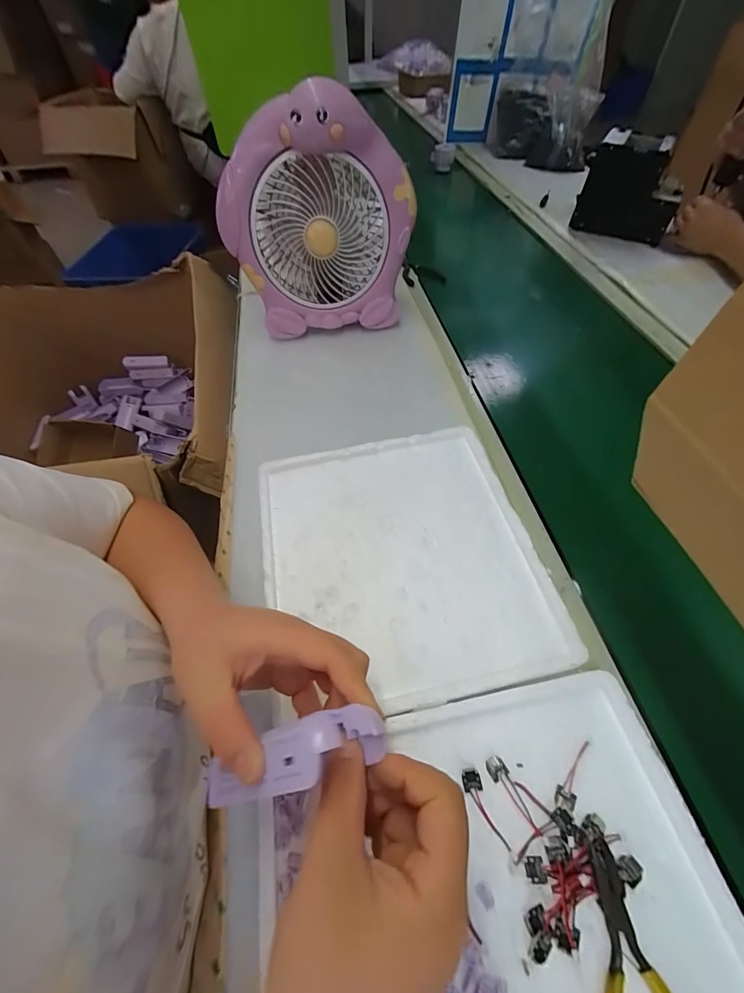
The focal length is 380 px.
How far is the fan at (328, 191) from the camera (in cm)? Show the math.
Edges: (316, 76), (316, 330)
True span ≈ 37.5 cm
Span in the image = 330 − 76 = 254 px
Depth = focal length × true span ÷ span in the image = 380 × 37.5 ÷ 254 = 56.1 cm
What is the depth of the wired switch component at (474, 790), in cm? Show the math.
Edges: (473, 768), (509, 853)
True span ≈ 6.1 cm
Span in the image = √((509 − 473)² + (853 − 768)²) = 92 px
Depth = focal length × true span ÷ span in the image = 380 × 6.1 ÷ 92 = 25.2 cm
